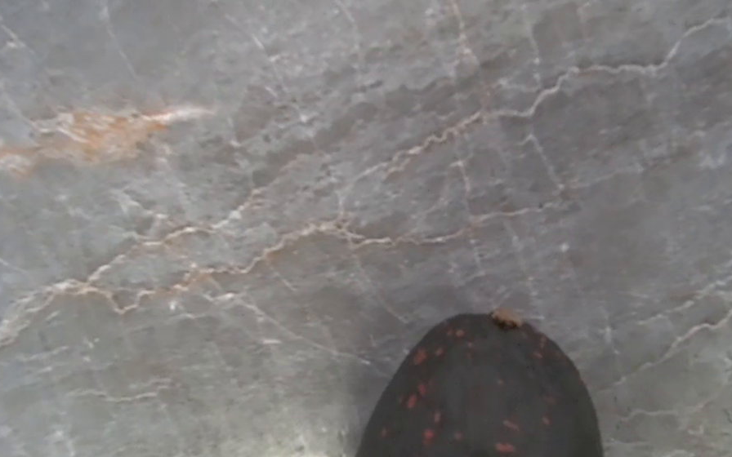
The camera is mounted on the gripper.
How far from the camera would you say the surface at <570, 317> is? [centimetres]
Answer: The depth is 11.4 cm.
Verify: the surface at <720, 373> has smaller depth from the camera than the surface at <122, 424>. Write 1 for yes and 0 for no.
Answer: 1
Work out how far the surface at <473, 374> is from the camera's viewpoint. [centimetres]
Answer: The camera is 8.5 cm from the surface at <473, 374>.
